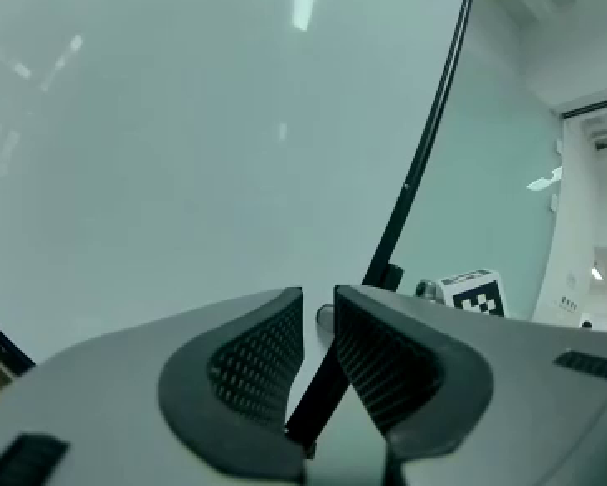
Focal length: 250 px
If I'm looking through this camera, how far away is the spot at <249, 83>?

around 24 cm

The spot at <380, 163> or the spot at <543, 183>, which one's closer?

the spot at <380, 163>

Measure the straight-line distance from the spot at <524, 48> to the spot at <194, 40>.

around 233 cm

Checking: how far is the spot at <380, 163> from the spot at <249, 83>?

around 19 cm

Report the point-to-point distance between the spot at <408, 131> and the spot at <377, 388>.

around 31 cm

Guess how far the spot at <194, 40> is from the lens.

around 22 cm

